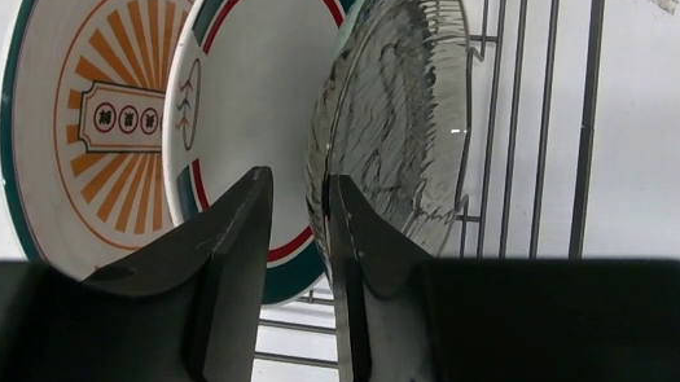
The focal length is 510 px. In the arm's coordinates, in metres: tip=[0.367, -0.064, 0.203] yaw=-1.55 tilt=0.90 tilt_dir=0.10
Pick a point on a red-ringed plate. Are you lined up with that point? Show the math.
Red-ringed plate: at (248, 56)
Where the gripper would land if lowered straight down: (337, 154)
Offset right in the picture ≈ -0.032 m
Offset up in the picture ≈ 0.047 m
Picture right, in the arm's axes = (cos(yaw), sin(yaw)) = (cos(-1.55), sin(-1.55)) = (0.021, -1.000)
Picture up, in the arm's axes = (-sin(yaw), cos(yaw)) = (1.000, 0.021)
Move = offset right × picture right + offset up × picture up = -0.032 × (0.021, -1.000) + 0.047 × (1.000, 0.021) = (0.046, 0.033) m
New position = tip + move = (0.367, -0.064) + (0.046, 0.033) = (0.413, -0.031) m
Distance to move = √(0.046² + 0.033²) = 0.057 m
Lined up (within 0.02 m)? 0.057 ≥ 0.02, so no
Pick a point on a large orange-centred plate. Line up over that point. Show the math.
Large orange-centred plate: at (100, 106)
Where the gripper would land if lowered straight down: (337, 154)
Offset right in the picture ≈ -0.088 m
Offset up in the picture ≈ 0.023 m
Picture right, in the arm's axes = (cos(yaw), sin(yaw)) = (cos(-1.55), sin(-1.55)) = (0.021, -1.000)
Picture up, in the arm's axes = (-sin(yaw), cos(yaw)) = (1.000, 0.021)
Move = offset right × picture right + offset up × picture up = -0.088 × (0.021, -1.000) + 0.023 × (1.000, 0.021) = (0.021, 0.088) m
New position = tip + move = (0.367, -0.064) + (0.021, 0.088) = (0.388, 0.024) m
Distance to move = √(0.021² + 0.088²) = 0.090 m
Lined up before the move (within 0.02 m)? 0.090 ≥ 0.02, so no
